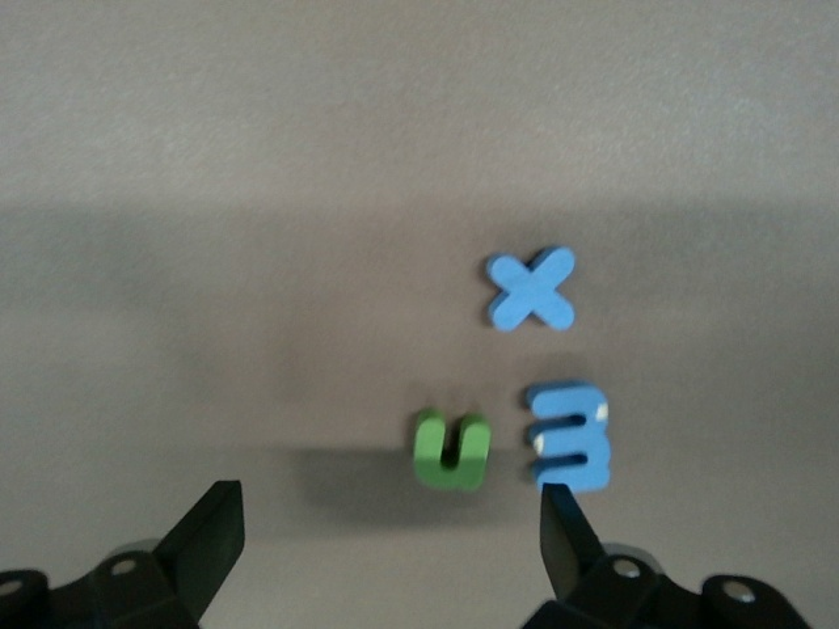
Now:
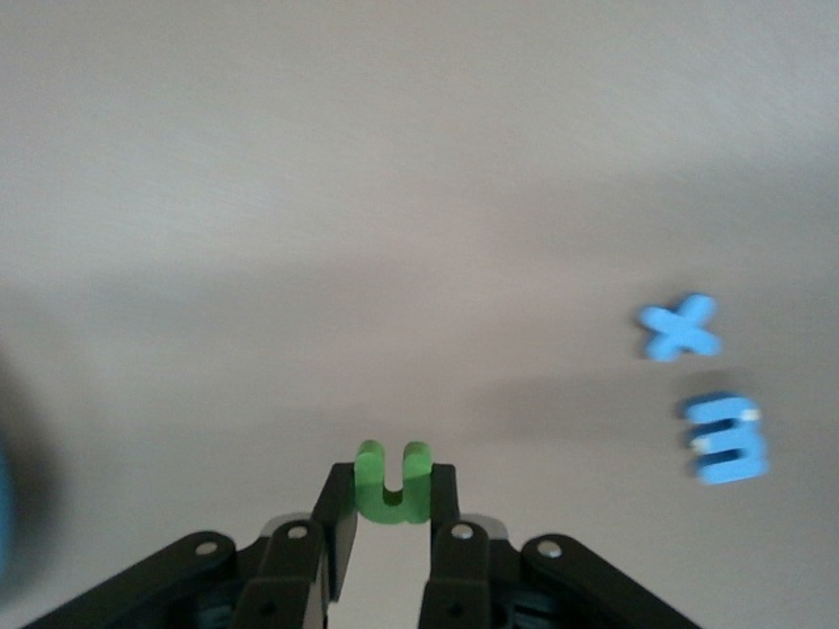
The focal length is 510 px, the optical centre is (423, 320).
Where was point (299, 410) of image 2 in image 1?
[2, 341]
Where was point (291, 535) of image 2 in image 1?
on the gripper
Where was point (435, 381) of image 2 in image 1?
[206, 322]
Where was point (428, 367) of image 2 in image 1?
[197, 300]
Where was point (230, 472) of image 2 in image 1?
out of view
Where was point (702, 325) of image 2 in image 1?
[558, 289]
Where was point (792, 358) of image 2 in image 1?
[658, 347]
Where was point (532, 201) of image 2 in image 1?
[362, 84]
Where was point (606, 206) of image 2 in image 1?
[459, 110]
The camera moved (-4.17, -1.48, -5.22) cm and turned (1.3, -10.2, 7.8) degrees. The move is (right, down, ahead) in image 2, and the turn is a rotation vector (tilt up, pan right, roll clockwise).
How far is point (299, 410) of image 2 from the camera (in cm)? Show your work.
Same point in image 1: (2, 341)
Lens distortion: small
Corrected for the turn = (2, 341) rotated by (-1.3, 10.2, -7.8) degrees = (142, 394)
Shift in x = 142 − 299 = -157 px
Pixels from centre = 142 − 423 = -281 px
Depth = (focal length × move right − pixels from centre × move ahead) / shift = (510 × (-4.17) − (-281) × (-5.22)) / (-157) = (-2126.7 − 1466.82) / (-157) = -3593.52 / (-157) = 22.9 cm
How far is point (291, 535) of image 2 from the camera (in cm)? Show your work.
Same point in image 1: it moves with the camera, so can't triangulate
Depth ≈ 11.6 cm
